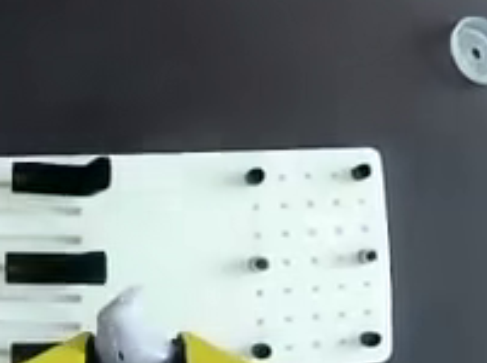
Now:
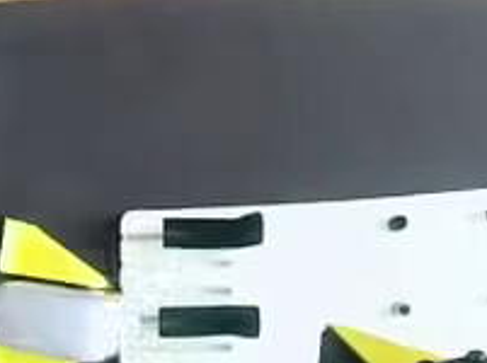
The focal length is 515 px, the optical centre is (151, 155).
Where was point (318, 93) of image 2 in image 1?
[179, 47]
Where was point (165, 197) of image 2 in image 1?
[22, 143]
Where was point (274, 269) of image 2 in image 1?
[124, 216]
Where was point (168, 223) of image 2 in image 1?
[17, 168]
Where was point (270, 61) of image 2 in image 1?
[133, 15]
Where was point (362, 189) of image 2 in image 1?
[222, 143]
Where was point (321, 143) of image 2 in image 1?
[178, 96]
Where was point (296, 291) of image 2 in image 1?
[146, 238]
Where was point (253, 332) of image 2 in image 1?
[99, 279]
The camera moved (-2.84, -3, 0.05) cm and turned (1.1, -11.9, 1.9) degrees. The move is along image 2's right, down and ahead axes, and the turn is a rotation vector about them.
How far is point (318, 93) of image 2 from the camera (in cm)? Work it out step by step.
Match in image 1: (179, 47)
Lens distortion: too large to triangulate
Depth ≈ 37.3 cm
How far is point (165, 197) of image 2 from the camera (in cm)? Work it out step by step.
Match in image 1: (22, 143)
Lens distortion: small
With the camera's turn undone = (22, 143) rotated by (-1.1, 11.9, -1.9) degrees = (131, 156)
Disparity in y = 156 − 197 = -41 px
Pixels from centre = 156 − 155 = 1 px
Depth = (focal length × move down − pixels from centre × move ahead) ÷ disparity = (515 × (-3) − 1 × 0.05) ÷ (-41) = (-1545 − 0.05) ÷ (-41) = -1545.05 ÷ (-41) = 37.7 cm
